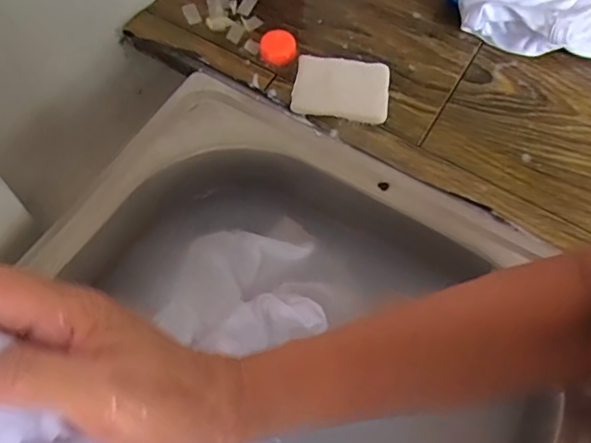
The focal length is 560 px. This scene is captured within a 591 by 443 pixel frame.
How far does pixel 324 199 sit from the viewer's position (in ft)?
1.58

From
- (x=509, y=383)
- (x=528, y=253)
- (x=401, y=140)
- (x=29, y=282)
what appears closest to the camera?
(x=29, y=282)

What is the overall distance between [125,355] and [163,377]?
0.02 metres

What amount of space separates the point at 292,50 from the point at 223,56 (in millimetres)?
62

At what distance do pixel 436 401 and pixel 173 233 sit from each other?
0.28 m

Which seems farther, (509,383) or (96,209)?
(96,209)

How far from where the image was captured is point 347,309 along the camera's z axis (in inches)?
17.63

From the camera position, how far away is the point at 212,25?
0.51 meters

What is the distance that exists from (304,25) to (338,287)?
244 mm

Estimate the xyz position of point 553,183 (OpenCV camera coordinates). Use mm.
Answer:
(209, -31, 452)

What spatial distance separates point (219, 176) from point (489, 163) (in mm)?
226

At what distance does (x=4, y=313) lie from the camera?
20.2 cm

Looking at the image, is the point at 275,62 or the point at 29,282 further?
the point at 275,62

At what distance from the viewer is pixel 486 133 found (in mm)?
469

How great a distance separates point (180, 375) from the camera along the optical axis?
209 millimetres

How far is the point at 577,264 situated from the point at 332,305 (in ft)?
0.68

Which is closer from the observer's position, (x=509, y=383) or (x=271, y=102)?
(x=509, y=383)

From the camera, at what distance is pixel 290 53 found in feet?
1.61

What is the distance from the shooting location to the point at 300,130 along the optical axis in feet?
1.51

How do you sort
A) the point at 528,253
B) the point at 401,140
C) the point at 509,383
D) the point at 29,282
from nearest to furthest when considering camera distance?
the point at 29,282 → the point at 509,383 → the point at 528,253 → the point at 401,140

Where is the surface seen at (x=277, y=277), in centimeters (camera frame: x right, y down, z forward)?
(-1.6, 4.7, 47.2)

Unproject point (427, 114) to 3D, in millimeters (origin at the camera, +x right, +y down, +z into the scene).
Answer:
(114, -92, 480)

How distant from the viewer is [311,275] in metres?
0.47
